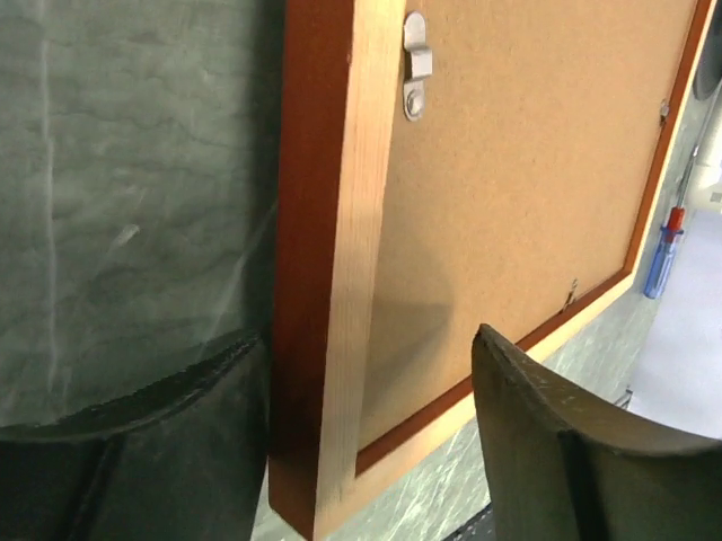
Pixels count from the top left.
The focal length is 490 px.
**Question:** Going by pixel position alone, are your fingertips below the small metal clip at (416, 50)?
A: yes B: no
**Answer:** A

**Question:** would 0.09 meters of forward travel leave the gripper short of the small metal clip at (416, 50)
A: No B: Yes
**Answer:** A

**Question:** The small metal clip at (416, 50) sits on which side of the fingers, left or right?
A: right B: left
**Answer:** A

